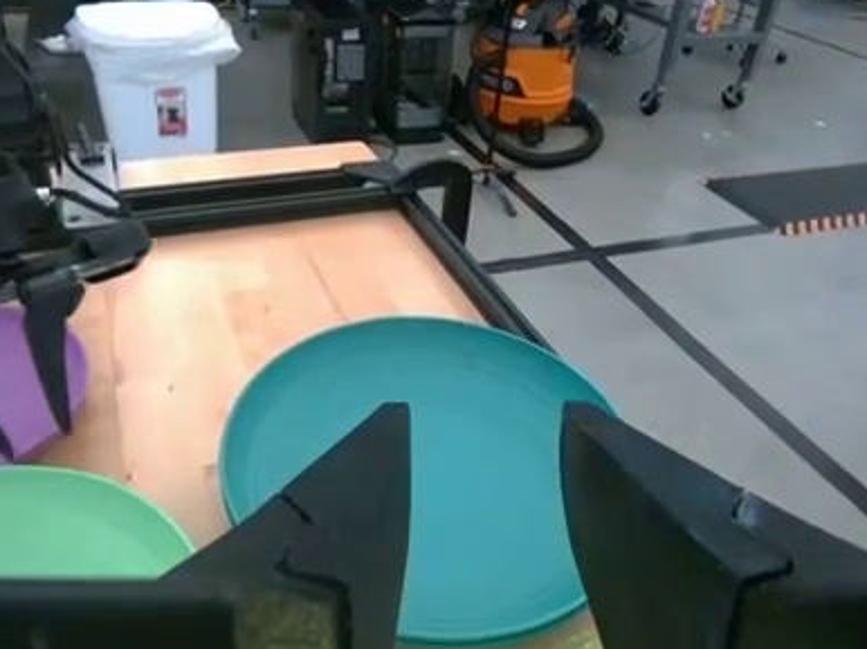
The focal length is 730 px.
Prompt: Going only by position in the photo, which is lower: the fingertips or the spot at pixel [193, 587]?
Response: the spot at pixel [193, 587]

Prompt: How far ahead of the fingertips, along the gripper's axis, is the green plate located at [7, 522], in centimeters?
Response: 23.5

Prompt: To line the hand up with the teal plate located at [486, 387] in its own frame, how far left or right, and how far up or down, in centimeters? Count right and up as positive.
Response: +4.0, -17.3

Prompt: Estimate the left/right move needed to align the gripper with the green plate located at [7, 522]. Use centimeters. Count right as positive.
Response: -23.5

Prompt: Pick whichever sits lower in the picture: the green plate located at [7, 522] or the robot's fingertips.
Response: the green plate located at [7, 522]

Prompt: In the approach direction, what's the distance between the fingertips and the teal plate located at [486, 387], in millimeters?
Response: 355

